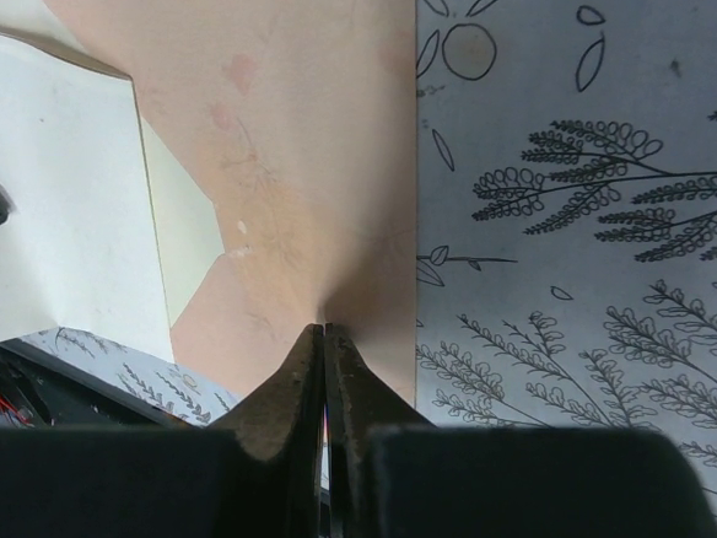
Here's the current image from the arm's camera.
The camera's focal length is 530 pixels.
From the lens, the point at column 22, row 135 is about 0.161 m away.
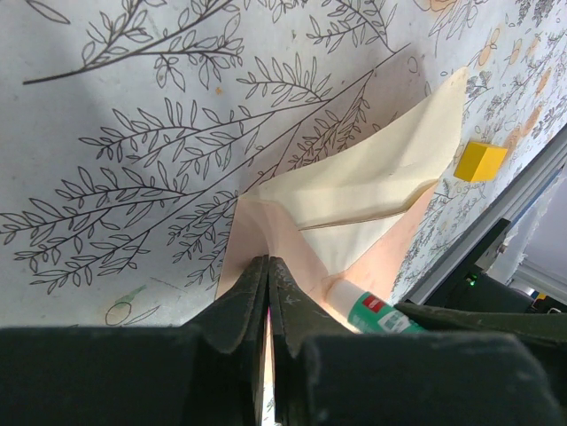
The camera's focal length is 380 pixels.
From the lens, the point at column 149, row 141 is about 0.096 m away.
